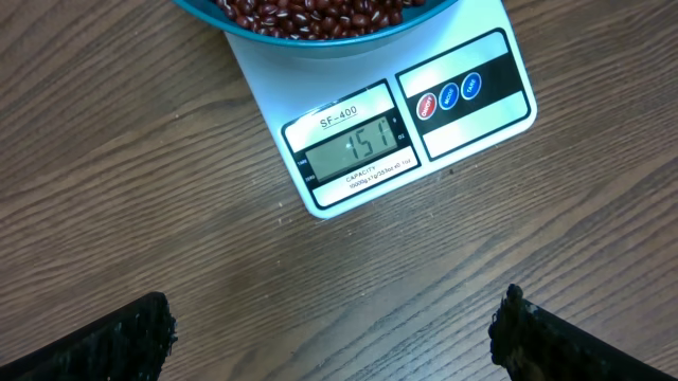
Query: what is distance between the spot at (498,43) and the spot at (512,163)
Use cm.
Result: roughly 7.5 cm
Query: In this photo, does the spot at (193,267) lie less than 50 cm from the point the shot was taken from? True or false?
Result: true
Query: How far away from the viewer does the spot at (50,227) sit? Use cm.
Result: roughly 22.5 cm
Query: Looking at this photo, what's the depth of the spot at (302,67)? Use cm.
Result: roughly 19.8 cm
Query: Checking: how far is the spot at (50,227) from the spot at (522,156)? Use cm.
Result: roughly 31.4 cm
